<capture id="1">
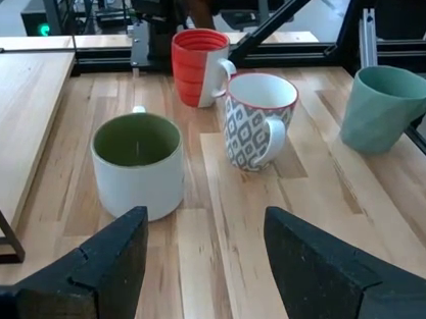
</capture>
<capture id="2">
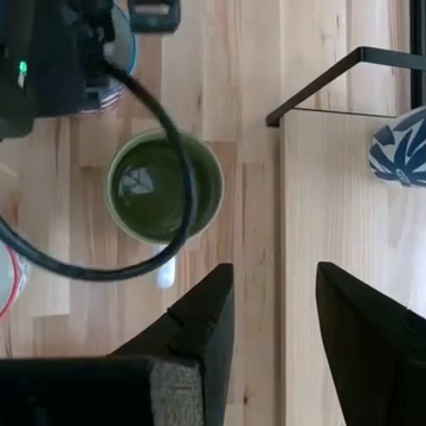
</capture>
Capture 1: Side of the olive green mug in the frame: right.
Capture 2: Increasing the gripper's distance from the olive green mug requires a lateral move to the right.
